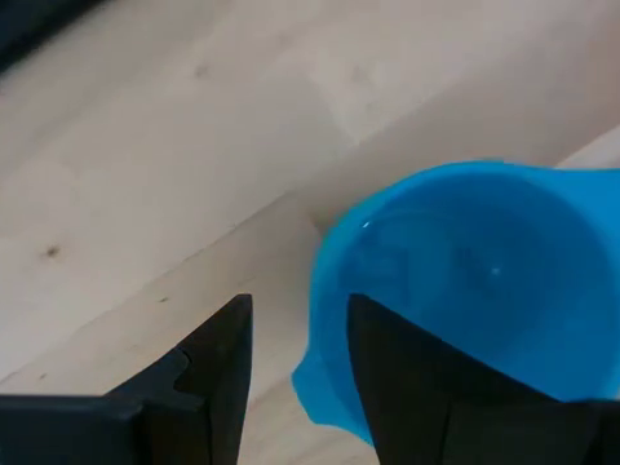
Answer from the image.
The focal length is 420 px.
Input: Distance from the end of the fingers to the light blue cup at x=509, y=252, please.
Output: 7.6 cm.
